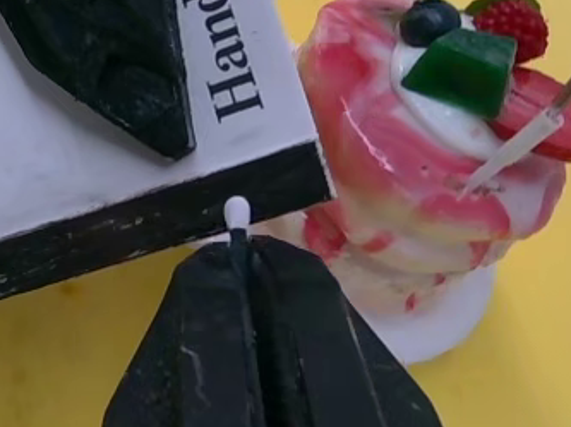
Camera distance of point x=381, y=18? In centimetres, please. Estimated at 18.8 cm.
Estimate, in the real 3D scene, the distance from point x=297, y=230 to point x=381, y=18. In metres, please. I'd say 0.063 m.
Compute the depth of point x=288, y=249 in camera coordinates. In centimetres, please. 9.3 cm.
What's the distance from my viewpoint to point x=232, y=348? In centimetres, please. Roughly 7.0 cm from the viewpoint.
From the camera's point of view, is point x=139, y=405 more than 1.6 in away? yes
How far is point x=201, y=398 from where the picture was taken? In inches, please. Point x=201, y=398 sits about 2.5 in away.
